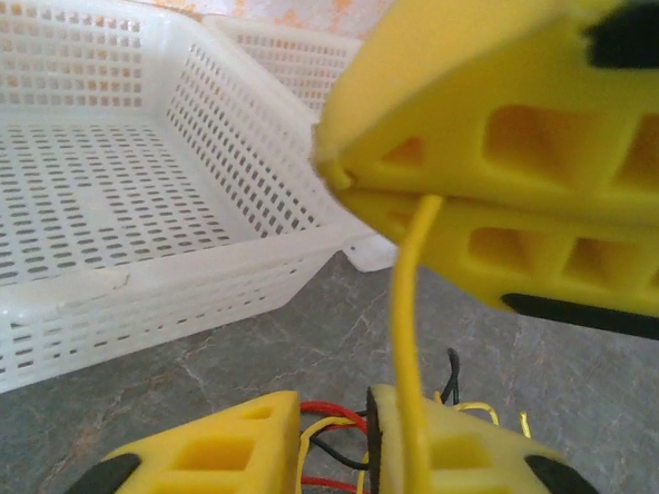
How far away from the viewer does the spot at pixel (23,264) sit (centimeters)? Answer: 26.8 centimeters
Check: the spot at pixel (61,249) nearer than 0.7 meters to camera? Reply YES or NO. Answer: YES
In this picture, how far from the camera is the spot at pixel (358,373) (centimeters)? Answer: 29.7 centimeters
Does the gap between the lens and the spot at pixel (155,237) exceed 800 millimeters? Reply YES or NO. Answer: NO
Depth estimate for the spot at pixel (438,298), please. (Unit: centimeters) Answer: 38.9 centimeters
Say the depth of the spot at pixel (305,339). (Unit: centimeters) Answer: 30.4 centimeters
